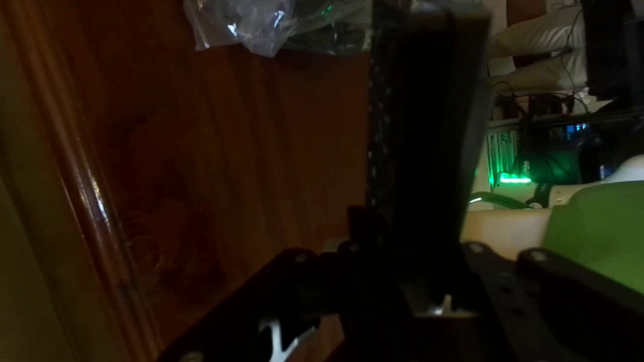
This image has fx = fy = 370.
Q1. Is pixel (331, 139) located more distant from the camera compared to the bench near (226, 171)?
Options: Yes | No
A1. Yes

Q2. Is pixel (257, 209) located more distant from the camera compared to the remote near (427, 130)?
Options: No | Yes
A2. Yes

Q3. Is pixel (544, 89) located more distant from the camera compared to pixel (598, 124)?
Options: Yes | No
A3. Yes

Q4. Is pixel (576, 48) located more distant from the camera compared to pixel (523, 334)?
Options: Yes | No
A4. Yes

